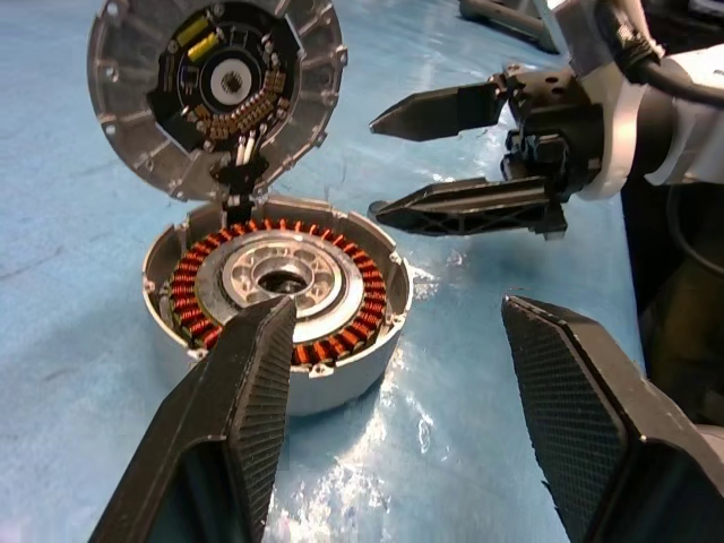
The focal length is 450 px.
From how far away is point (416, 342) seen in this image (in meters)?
0.194

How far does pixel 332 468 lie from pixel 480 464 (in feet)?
0.176

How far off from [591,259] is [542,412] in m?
0.213

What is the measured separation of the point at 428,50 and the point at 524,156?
40.7 cm

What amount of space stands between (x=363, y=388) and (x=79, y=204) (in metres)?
0.174

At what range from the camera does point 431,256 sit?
23.9 cm

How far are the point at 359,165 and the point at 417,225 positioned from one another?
0.105m

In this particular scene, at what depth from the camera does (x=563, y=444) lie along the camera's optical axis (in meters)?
0.075

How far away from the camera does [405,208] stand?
202mm

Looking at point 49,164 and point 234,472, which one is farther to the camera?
point 49,164

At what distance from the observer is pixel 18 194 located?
0.709 ft

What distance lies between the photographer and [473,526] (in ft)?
0.458

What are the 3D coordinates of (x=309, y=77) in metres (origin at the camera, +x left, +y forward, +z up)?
(0.021, 0.168, 0.077)

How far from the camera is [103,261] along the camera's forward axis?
0.191 meters

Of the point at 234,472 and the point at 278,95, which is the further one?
the point at 278,95

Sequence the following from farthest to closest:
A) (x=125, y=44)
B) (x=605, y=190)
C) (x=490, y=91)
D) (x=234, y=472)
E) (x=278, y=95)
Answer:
(x=490, y=91) > (x=605, y=190) > (x=278, y=95) > (x=125, y=44) > (x=234, y=472)

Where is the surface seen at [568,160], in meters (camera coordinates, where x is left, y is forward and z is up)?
(-0.088, 0.188, 0.051)

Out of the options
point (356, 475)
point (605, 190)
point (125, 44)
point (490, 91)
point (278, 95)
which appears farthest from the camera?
point (490, 91)

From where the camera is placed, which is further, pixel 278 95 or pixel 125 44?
pixel 278 95

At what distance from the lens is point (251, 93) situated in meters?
0.161

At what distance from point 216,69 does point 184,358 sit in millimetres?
96

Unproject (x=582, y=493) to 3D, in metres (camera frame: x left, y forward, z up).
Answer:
(-0.034, 0.069, -0.034)

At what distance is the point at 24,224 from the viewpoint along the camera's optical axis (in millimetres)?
201
